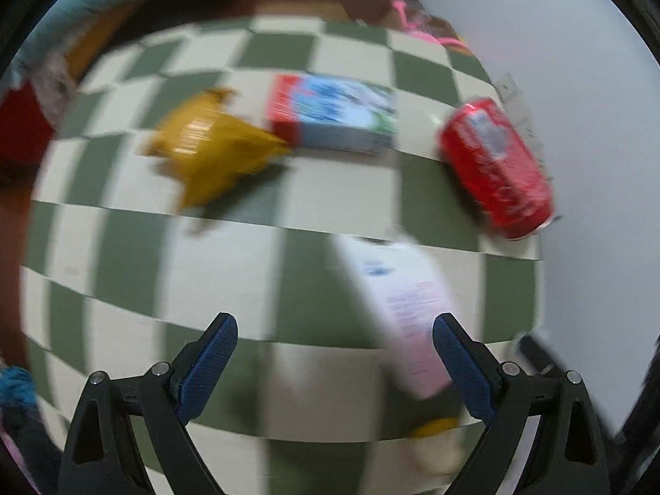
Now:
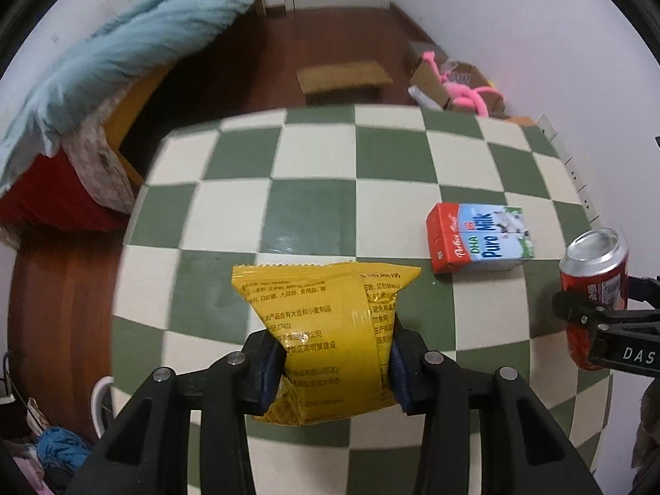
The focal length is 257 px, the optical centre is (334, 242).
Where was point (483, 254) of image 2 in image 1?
[318, 118]
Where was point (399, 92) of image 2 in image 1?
hidden
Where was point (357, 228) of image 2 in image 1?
hidden
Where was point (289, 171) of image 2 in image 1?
[180, 69]
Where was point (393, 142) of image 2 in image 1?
[282, 42]
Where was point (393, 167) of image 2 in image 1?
[271, 61]
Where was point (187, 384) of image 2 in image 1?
on the gripper
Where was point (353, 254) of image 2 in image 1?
hidden
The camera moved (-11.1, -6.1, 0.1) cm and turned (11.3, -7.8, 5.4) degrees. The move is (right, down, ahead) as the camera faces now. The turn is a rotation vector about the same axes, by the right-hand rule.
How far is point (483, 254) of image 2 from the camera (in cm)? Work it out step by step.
In image 1: (318, 118)
Lens distortion: too large to triangulate
Depth by eye ≈ 18.2 cm
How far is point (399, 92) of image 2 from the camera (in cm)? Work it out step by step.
In image 1: hidden, so can't triangulate
Depth by eye ≈ 95.4 cm
